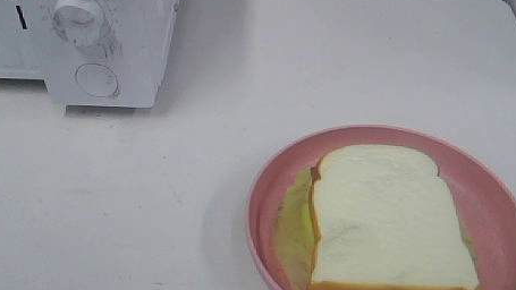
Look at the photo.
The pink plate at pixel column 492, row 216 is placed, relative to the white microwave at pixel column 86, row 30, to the right in this shot.
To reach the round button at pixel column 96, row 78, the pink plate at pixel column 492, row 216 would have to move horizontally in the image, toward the left.
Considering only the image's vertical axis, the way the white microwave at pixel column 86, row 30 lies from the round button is up.
